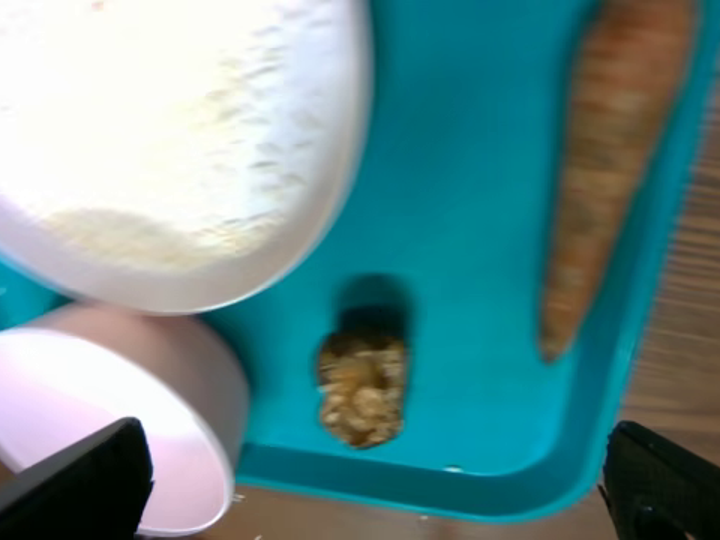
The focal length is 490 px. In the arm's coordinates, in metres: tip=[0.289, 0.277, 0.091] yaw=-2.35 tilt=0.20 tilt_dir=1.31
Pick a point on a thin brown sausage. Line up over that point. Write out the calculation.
Thin brown sausage: at (605, 165)
Going straight down, the gripper lands at: (422, 234)
Offset right in the picture: about 0.050 m
Offset up in the picture: about 0.036 m
Picture right, in the arm's axes = (cos(yaw), sin(yaw)) = (cos(-2.35), sin(-2.35)) = (-0.703, -0.711)
Picture up, in the arm's axes = (-sin(yaw), cos(yaw)) = (0.711, -0.703)
Move = offset right * picture right + offset up * picture up = 0.050 * (-0.703, -0.711) + 0.036 * (0.711, -0.703) = (-0.010, -0.061) m
New position = tip + move = (0.289, 0.277) + (-0.010, -0.061) = (0.279, 0.216) m
Distance to move = sqrt((-0.010)^2 + (-0.061)^2) = 0.062 m
Lined up before the move (within 0.02 m)? 0.062 >= 0.02, so no
